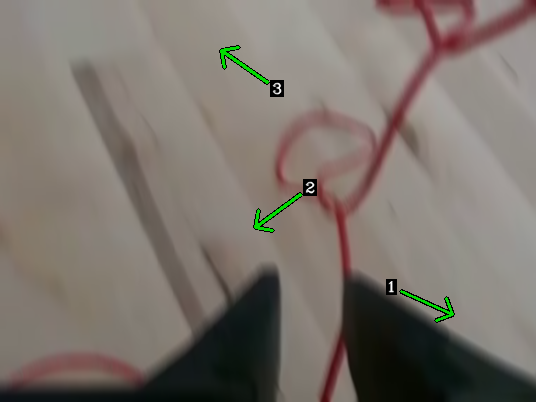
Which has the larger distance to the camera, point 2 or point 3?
Measured from the camera, the farther of point 2 and point 3 is point 3.

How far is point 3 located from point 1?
A string stretched from point 3 to point 1 would measure 6.4in.

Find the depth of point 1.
From the lens, point 1 is about 7.3in away.

